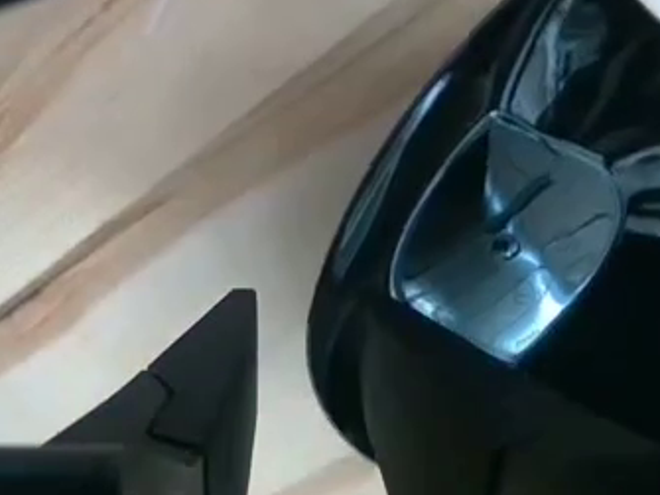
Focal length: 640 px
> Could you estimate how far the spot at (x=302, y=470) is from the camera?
roughly 16.0cm
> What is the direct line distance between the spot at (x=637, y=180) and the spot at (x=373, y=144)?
roughly 4.5cm
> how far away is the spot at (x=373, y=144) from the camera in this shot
roughly 12.6cm
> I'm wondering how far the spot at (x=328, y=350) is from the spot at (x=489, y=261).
roughly 3.1cm
